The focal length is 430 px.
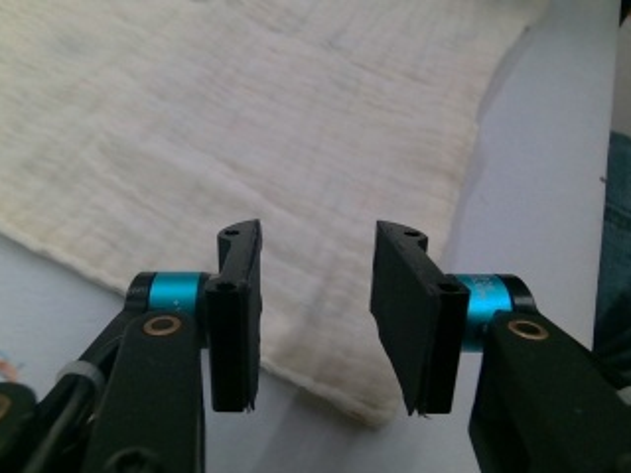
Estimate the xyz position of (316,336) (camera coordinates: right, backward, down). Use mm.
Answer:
(0, -128, 30)

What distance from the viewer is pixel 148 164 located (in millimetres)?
148

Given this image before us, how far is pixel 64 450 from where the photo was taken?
0.05 meters

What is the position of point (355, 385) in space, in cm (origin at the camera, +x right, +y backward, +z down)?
(1.1, -12.2, 4.2)

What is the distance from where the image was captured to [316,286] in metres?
0.14

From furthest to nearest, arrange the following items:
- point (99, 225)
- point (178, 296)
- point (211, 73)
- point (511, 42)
point (511, 42) > point (211, 73) > point (99, 225) > point (178, 296)

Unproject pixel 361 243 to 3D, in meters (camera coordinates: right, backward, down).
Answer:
(0.015, -0.148, 0.002)

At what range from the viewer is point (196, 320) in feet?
0.25

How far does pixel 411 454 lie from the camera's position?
0.382 ft

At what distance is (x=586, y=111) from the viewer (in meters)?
0.22

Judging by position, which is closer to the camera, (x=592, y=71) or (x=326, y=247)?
(x=326, y=247)

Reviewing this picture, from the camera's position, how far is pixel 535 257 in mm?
162

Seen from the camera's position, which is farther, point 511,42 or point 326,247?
point 511,42

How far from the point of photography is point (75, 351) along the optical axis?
11.1 centimetres

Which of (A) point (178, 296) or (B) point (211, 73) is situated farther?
(B) point (211, 73)

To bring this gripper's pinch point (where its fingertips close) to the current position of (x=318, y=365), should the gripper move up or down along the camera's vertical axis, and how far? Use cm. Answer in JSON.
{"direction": "down", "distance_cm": 2.9}

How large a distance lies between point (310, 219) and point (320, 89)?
0.07m

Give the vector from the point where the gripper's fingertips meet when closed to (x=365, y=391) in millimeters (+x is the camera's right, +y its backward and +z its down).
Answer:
(15, -8, 36)

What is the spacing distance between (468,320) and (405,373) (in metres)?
0.02

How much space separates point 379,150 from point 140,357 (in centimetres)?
13.5

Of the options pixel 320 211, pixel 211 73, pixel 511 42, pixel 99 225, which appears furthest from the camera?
pixel 511 42

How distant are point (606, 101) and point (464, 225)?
0.408 ft

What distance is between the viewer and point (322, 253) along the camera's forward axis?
0.469ft

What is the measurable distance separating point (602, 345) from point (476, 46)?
0.20 metres

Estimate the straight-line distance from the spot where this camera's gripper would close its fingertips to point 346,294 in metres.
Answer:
0.03

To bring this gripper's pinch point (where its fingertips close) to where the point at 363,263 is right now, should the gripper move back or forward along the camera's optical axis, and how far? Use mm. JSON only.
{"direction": "forward", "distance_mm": 31}

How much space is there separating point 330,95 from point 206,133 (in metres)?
0.06
